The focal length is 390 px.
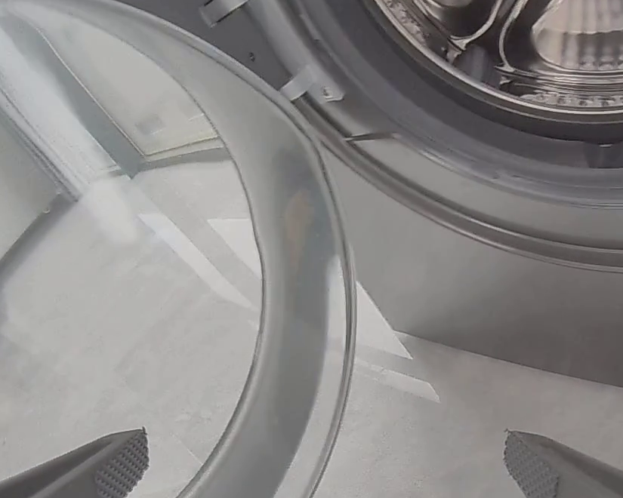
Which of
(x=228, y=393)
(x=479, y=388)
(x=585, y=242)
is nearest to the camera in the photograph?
(x=585, y=242)

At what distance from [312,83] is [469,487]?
0.46 m

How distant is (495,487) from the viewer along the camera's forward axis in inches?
14.94

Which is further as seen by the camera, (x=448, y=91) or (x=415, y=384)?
(x=415, y=384)

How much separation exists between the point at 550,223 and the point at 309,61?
0.21 meters

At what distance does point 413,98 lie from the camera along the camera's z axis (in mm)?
254

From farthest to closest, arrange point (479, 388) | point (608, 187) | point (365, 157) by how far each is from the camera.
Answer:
point (479, 388) → point (365, 157) → point (608, 187)

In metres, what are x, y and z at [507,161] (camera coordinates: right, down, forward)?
(0.132, -0.058, 0.241)

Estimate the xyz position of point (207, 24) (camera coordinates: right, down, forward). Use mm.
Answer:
(-68, -146, 228)

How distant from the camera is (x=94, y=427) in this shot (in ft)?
2.75

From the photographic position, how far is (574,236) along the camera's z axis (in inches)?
10.07

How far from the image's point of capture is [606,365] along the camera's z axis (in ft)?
1.12

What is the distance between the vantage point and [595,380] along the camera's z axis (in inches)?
14.77

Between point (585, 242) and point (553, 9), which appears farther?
point (553, 9)

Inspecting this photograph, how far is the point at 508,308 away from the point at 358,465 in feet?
0.97

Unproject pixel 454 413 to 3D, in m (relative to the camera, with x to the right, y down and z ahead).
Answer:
(0.185, 0.215, 0.468)

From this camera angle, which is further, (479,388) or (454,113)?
(479,388)

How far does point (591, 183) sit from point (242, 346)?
0.70 metres

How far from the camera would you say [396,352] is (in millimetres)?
582

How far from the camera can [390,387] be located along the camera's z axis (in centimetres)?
54.6

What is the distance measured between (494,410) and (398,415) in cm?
13.0

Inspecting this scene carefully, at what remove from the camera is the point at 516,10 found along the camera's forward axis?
380 millimetres

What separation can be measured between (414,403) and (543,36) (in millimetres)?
499
